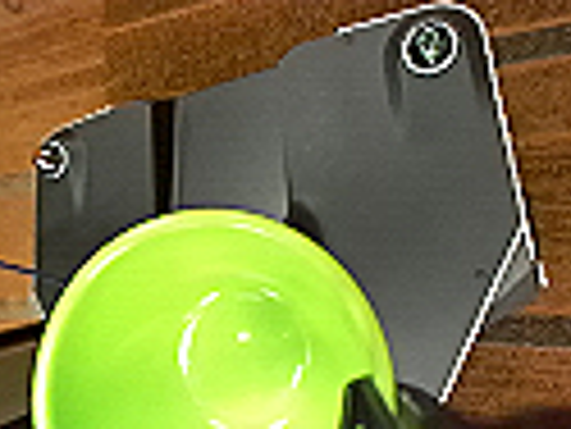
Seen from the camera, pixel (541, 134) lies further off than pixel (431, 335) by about 8.3 inches.
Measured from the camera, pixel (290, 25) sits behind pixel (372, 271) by 14.1 inches.
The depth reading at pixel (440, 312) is 14.7 inches.
